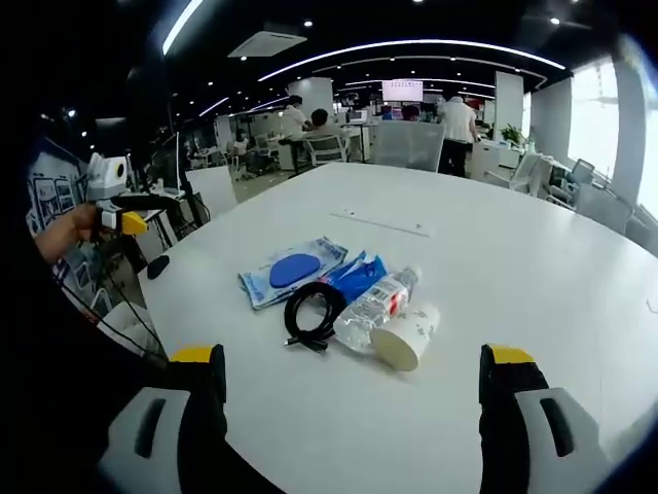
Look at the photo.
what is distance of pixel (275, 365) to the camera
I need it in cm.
Around 30.0 centimetres
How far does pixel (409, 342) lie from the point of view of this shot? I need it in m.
Around 0.255 metres
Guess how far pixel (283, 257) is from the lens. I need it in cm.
Around 56.4 centimetres
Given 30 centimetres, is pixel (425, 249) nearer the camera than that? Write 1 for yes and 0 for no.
0
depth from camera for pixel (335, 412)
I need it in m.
Around 0.235 metres
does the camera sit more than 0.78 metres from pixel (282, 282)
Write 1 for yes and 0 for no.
0
